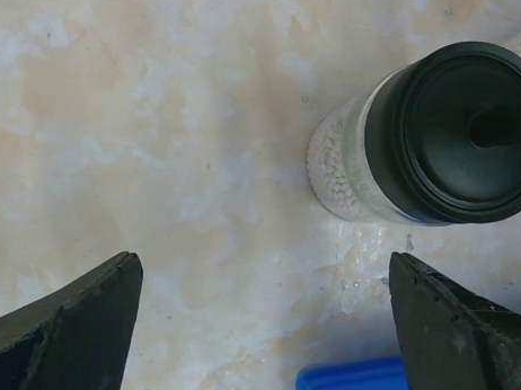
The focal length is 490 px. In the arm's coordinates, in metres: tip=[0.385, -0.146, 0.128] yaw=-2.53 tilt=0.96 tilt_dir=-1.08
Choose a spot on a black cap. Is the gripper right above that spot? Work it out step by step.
Black cap: at (468, 121)
Spot straight below the gripper: (229, 256)
Offset right in the image ≈ 0.067 m
Offset up in the image ≈ 0.046 m
Image right, in the arm's axes = (cos(yaw), sin(yaw)) = (cos(-2.53), sin(-2.53)) = (-0.819, -0.574)
Image up, in the arm's axes = (-sin(yaw), cos(yaw)) = (0.574, -0.819)
Move = offset right × image right + offset up × image up = 0.067 × (-0.819, -0.574) + 0.046 × (0.574, -0.819) = (-0.028, -0.076) m
Target = tip + move = (0.385, -0.146) + (-0.028, -0.076) = (0.357, -0.222) m
Length of the move = √((-0.028)² + (-0.076)²) = 0.081 m
Lined up (within 0.02 m)? 0.081 ≥ 0.02, so no
